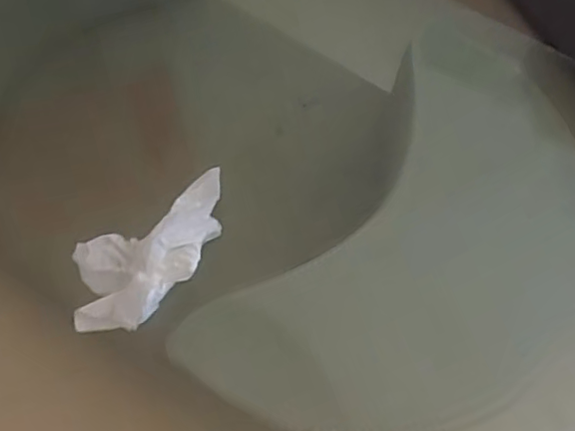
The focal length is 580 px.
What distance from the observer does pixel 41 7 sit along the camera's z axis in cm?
120.1

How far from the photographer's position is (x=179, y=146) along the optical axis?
1.378 meters

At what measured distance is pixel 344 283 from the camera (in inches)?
49.33

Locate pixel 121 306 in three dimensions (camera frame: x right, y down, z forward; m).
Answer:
(-0.210, 0.115, 0.730)

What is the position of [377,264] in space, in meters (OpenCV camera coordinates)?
(0.191, 0.105, 1.221)

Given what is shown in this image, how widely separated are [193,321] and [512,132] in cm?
77.0

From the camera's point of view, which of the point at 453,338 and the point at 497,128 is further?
the point at 453,338

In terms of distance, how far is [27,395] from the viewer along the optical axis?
1109mm

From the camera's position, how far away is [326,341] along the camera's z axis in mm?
1267

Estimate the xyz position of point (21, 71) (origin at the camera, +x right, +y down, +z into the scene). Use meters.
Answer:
(-0.556, -0.301, 1.207)

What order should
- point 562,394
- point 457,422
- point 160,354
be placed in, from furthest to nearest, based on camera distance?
point 160,354, point 457,422, point 562,394

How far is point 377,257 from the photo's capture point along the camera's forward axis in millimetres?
1219

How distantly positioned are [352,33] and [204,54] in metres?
0.344

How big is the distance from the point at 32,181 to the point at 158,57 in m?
0.392

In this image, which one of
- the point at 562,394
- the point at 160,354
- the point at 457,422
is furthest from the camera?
the point at 160,354

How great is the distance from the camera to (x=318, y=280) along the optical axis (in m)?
1.272

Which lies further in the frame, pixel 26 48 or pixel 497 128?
pixel 26 48

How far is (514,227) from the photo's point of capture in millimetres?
1024

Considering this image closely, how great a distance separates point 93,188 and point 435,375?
84.4 cm

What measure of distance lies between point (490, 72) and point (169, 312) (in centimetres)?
81.8

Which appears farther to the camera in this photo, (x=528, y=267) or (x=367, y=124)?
(x=367, y=124)

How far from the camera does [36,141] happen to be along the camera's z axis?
123.9 cm

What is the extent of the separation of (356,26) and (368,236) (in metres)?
0.435
